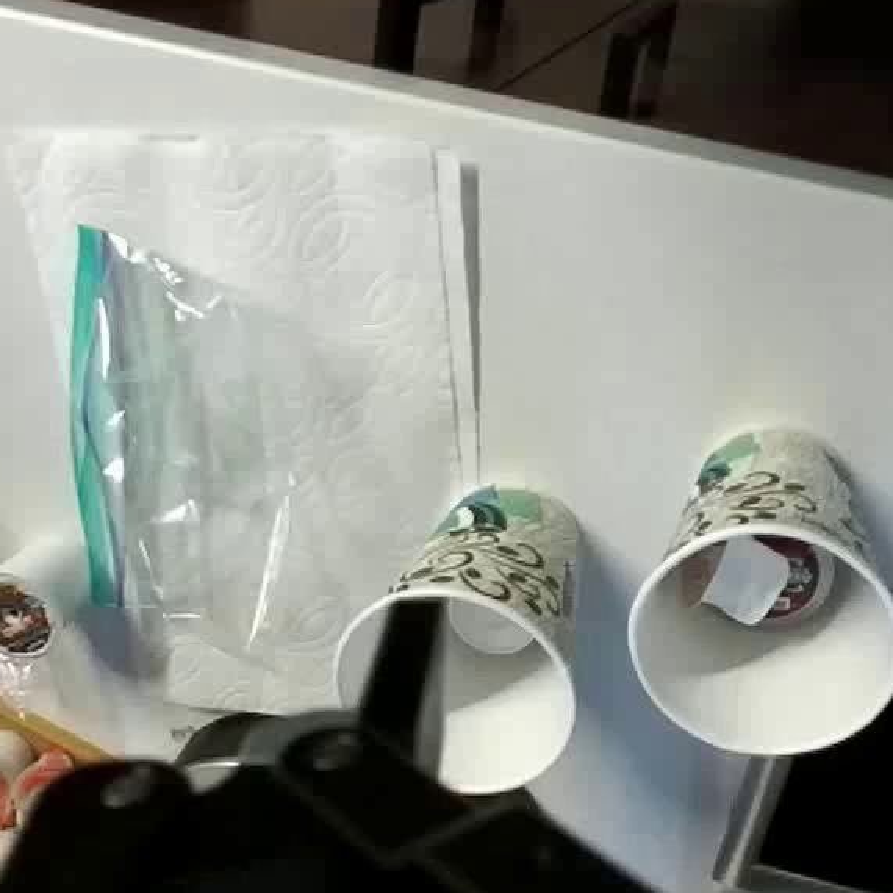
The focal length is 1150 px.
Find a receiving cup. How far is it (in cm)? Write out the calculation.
Pixel: (494, 565)
Edges: (408, 568), (575, 700)
Apparent size = √((575 - 408)² + (700 - 568)²) = 213 px
Actual size ≈ 7.9 cm
Depth = focal length · actual size / apparent size = 1150 · 7.9 / 213 = 42.7 cm
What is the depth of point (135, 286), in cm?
47.3
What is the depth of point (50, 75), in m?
0.441
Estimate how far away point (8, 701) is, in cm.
60.7
